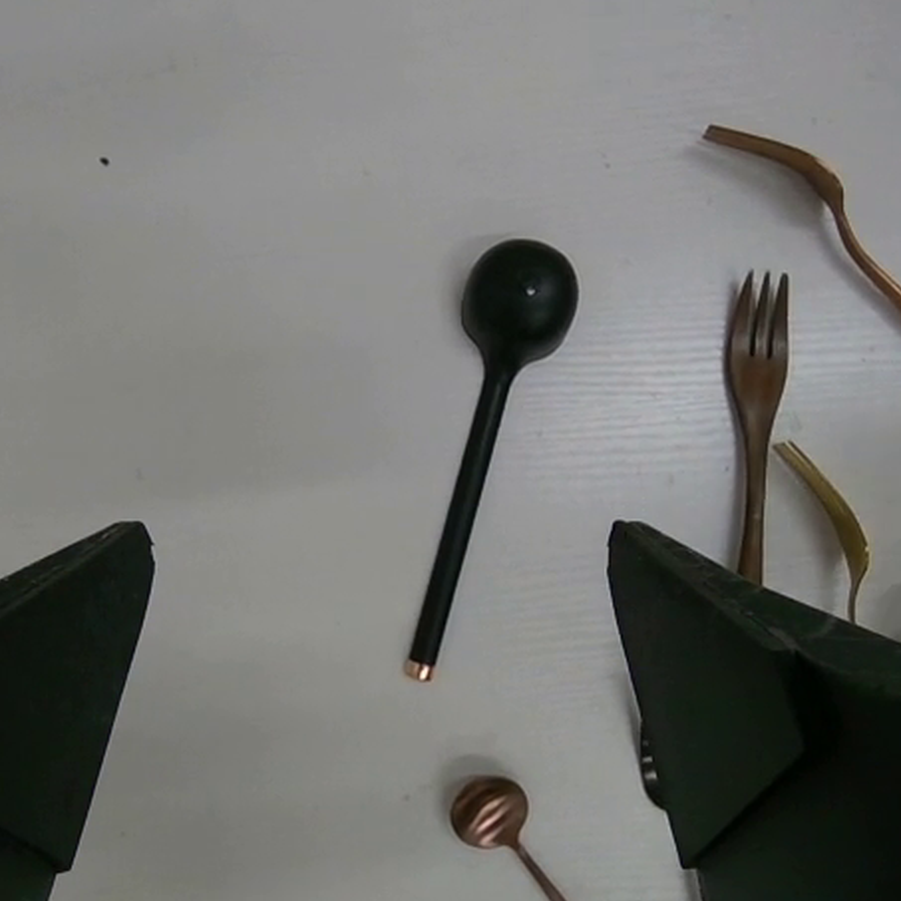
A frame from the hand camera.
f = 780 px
The gripper's remaining advance to be level with the brown fork seen at [758, 329] is 15 cm.
For the fingers to line up with the small copper spoon seen at [488, 810], the hand should shift 4 cm right.
The forward offset of the black spoon seen at [524, 289] from the gripper's fingertips along the gripper's pointing direction is 15 cm.
With respect to the fingers, the brown fork seen at [758, 329] is located on the right.
Horizontally, the black spoon seen at [524, 289] is offset from the gripper to the right.
